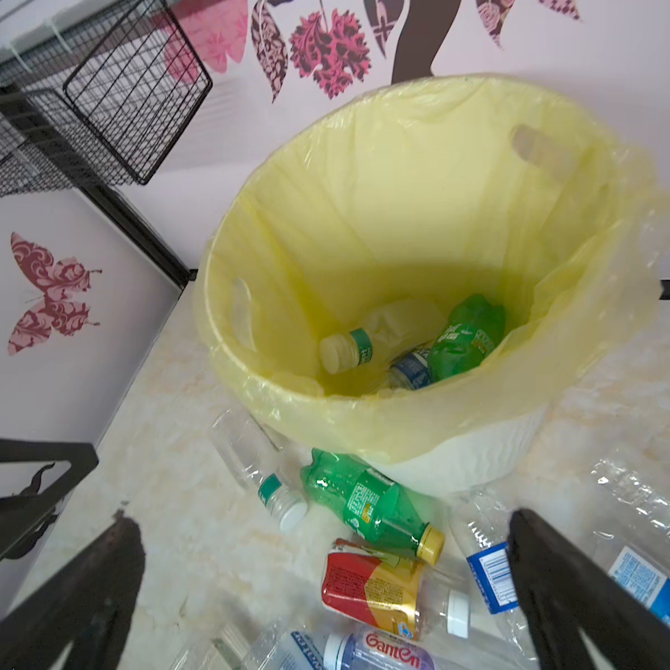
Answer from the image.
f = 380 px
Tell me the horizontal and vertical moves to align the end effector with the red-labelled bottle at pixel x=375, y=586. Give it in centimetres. 4.9 cm to the right; 26.9 cm down
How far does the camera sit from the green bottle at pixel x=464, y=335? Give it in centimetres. ~38.1 cm
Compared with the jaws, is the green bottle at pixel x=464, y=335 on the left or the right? right
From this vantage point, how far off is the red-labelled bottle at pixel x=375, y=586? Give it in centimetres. ~34.0 cm
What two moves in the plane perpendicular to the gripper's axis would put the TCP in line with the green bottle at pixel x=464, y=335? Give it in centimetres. 14.7 cm to the right; 9.8 cm down
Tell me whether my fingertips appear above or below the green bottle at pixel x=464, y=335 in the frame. below
